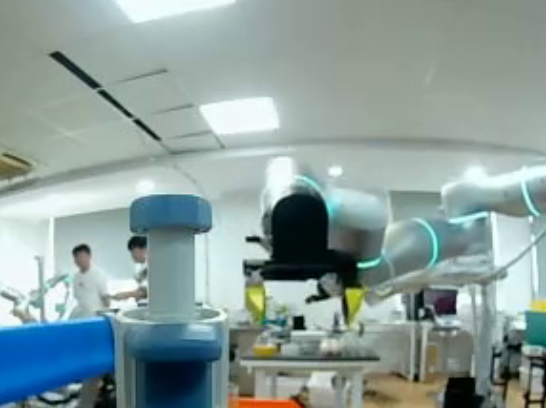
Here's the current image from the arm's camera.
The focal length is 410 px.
Point (315,338) appears at a camera distance of 7.1 ft.
From the look of it, point (357,52) is 8.7 ft from the camera.
Along the camera's viewing axis, point (83,168) is 14.2 ft out.
From where the picture was taken, point (445,111) is about 11.3 ft away.
From the viewpoint of this photo, point (373,39) is 8.2 ft away.
